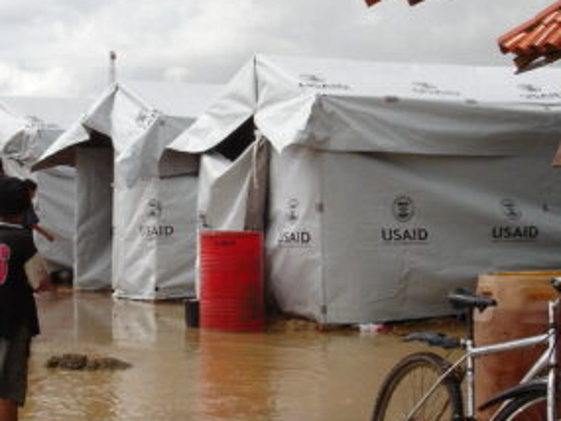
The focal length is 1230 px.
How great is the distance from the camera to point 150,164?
51.9 feet

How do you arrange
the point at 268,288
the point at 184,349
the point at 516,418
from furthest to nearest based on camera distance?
the point at 268,288, the point at 184,349, the point at 516,418

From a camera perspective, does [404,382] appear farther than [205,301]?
No

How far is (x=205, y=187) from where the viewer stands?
1448 cm

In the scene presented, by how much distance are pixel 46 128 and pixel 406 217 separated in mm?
7465

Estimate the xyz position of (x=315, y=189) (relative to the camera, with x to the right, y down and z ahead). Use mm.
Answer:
(363, -212, 12785)

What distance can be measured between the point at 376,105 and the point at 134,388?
16.1 ft

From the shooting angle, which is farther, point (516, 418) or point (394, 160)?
point (394, 160)

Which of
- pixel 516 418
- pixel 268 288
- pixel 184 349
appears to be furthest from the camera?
pixel 268 288

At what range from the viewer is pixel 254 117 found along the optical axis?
13.6 m

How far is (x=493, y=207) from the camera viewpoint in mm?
13777

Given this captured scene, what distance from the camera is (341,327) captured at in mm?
12839

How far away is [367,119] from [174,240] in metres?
3.98

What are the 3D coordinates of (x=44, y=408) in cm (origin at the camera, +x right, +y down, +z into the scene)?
(-162, 136, 837)

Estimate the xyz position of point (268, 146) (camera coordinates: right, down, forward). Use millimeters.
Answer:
(-135, -715, 13830)

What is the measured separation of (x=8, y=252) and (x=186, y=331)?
647 centimetres

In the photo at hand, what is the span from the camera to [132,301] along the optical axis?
16.0m

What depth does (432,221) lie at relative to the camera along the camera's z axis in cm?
1335

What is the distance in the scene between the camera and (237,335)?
12.5 metres

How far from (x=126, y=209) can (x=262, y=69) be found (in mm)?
3571

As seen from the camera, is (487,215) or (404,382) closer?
(404,382)

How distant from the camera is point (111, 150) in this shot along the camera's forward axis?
17.8 meters

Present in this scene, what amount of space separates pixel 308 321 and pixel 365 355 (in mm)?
1907
